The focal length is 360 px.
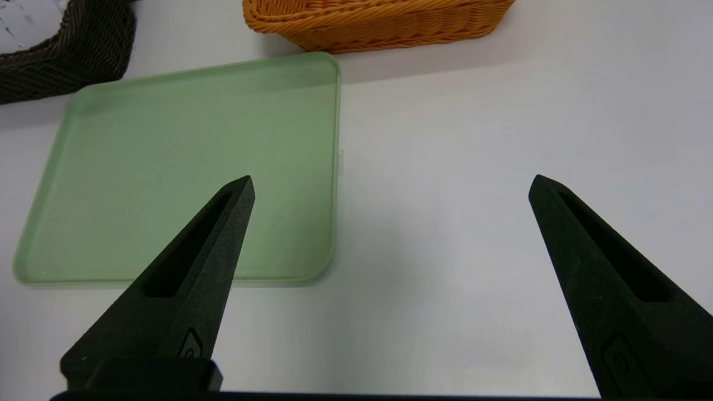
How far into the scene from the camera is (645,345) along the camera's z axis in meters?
0.07

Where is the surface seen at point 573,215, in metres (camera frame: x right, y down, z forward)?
(0.057, 0.003, 0.096)

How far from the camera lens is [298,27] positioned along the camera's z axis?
1.151ft

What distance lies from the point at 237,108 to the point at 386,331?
306 millimetres

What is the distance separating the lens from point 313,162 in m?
0.39

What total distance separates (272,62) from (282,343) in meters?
0.32

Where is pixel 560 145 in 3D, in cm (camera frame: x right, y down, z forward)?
(18.9, -5.5, 34.0)

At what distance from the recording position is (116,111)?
473mm

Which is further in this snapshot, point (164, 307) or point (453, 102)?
point (453, 102)

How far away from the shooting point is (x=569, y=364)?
0.28m

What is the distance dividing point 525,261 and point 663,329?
261 millimetres

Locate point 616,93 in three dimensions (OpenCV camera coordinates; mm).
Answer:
(249, -106, 346)

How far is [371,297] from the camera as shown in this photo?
1.070 ft

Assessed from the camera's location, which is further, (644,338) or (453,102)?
(453,102)

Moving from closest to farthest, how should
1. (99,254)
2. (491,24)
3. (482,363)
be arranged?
(482,363)
(491,24)
(99,254)

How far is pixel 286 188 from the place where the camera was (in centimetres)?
38.1

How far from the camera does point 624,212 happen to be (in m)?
0.31

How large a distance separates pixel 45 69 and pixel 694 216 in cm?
70.1

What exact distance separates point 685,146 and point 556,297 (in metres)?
0.18

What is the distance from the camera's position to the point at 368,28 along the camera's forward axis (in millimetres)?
374

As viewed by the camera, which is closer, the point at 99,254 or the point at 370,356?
the point at 370,356

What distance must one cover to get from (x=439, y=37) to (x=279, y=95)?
0.19 m

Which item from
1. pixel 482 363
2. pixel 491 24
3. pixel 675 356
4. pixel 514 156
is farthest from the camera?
pixel 491 24
